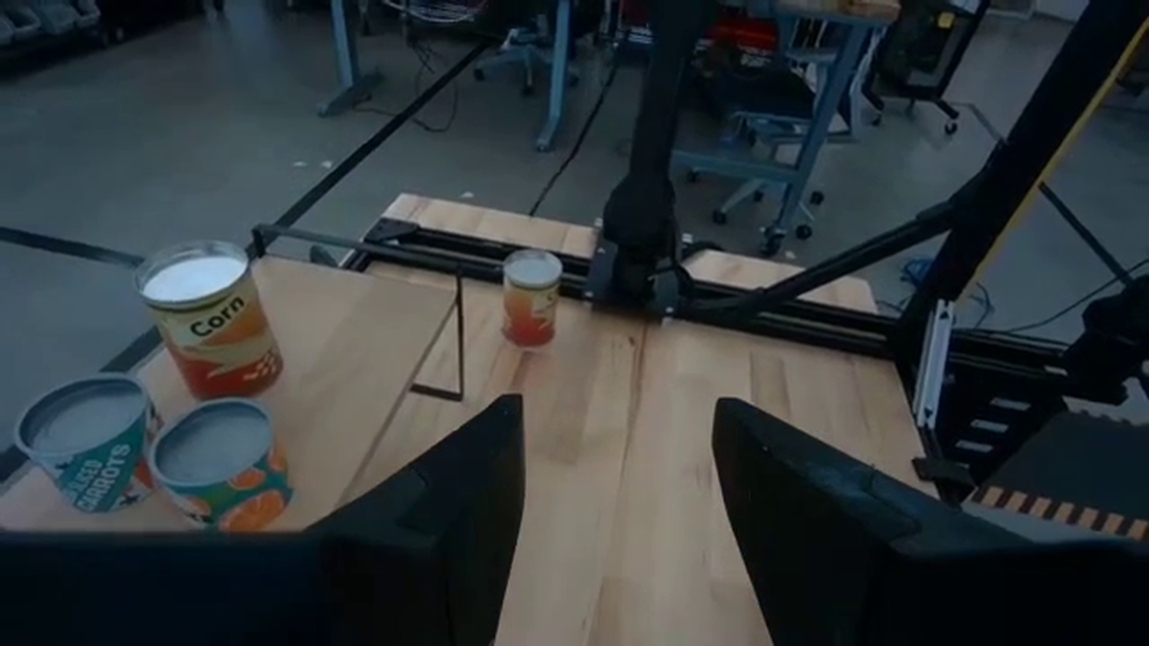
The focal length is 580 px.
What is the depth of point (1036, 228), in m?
3.016
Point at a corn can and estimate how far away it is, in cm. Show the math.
Position in the image: (532, 268)
Edge pixels: (532, 250), (532, 345)
Size in pixels = 345 - 250 = 95 px
Actual size: about 11.6 cm
Distance from the camera = focal length * actual size / size in pixels = 580 * 11.6 / 95 = 70.8 cm
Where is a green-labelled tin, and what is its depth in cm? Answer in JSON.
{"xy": [218, 463], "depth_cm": 33.2}
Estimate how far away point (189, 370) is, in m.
0.402
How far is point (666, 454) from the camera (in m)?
0.622
